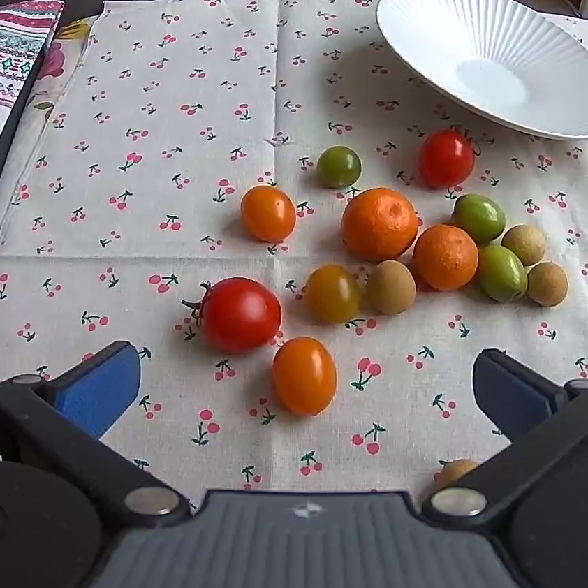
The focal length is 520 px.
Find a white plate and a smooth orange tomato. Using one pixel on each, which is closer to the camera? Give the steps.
White plate: pixel (480, 47), depth ~ 41.7 cm
Smooth orange tomato: pixel (266, 208), depth ~ 29.7 cm
Comparison: 29.7 < 41.7
Closer to the camera: smooth orange tomato
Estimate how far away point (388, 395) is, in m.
0.252
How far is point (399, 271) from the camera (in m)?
0.270
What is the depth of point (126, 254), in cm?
30.3
